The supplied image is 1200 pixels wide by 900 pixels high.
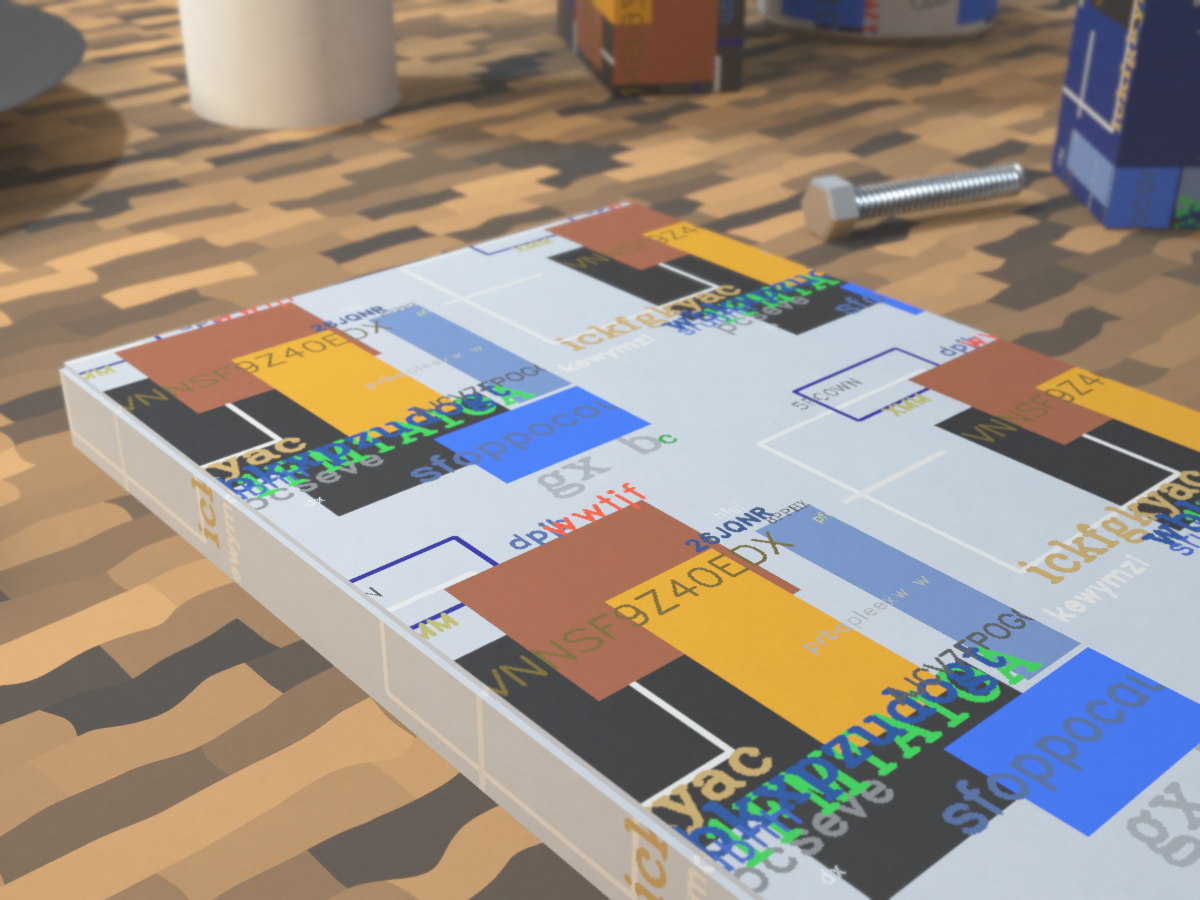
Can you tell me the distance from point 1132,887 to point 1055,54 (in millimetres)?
407

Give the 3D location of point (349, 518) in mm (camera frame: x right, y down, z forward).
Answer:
(-33, 9, 192)

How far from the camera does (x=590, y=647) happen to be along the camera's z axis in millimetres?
168

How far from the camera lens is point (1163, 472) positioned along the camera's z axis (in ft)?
0.67

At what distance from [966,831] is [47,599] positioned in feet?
0.42

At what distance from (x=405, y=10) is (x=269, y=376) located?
34.6 centimetres

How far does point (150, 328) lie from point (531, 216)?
9.8 centimetres

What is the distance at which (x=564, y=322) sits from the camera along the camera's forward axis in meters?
0.25

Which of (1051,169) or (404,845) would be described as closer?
(404,845)

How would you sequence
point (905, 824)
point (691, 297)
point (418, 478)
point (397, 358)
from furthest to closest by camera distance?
point (691, 297)
point (397, 358)
point (418, 478)
point (905, 824)

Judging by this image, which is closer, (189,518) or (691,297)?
(189,518)

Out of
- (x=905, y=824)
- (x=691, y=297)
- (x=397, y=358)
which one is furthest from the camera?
(x=691, y=297)

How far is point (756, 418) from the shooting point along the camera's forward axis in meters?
0.22

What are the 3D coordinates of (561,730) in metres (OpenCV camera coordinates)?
(-0.004, 0.030, 0.155)

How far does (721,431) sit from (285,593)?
0.221 feet

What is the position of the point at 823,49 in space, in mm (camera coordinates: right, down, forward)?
(76, -136, 492)

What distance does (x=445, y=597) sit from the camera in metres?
0.18

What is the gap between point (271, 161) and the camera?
1.236 ft

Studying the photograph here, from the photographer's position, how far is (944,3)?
1.599 ft

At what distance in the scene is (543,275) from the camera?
269mm

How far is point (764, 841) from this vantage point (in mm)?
140

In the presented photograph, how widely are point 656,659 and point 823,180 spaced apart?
0.19 meters
